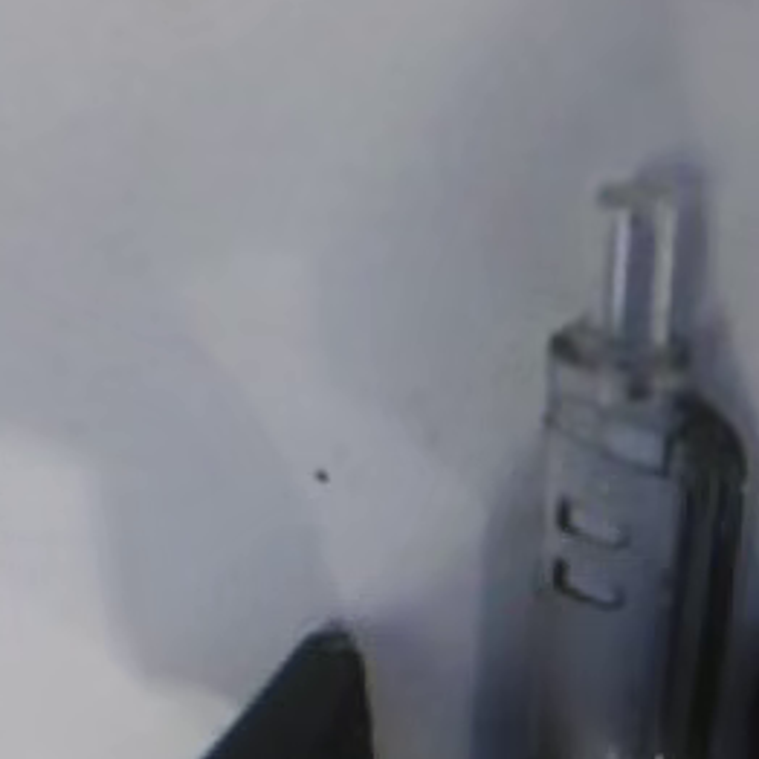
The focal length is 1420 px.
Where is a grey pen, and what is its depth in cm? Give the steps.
Pixel: (641, 464)
Opposite edges: (531, 646), (721, 658)
Size in pixels = sqrt((721 - 531)^2 + (658 - 646)^2) = 190 px
Actual size ≈ 1.5 cm
Distance = focal length * actual size / size in pixels = 1420 * 1.5 / 190 = 11.2 cm
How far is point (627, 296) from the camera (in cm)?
10.6
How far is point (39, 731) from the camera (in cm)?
12.1
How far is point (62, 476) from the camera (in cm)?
11.4
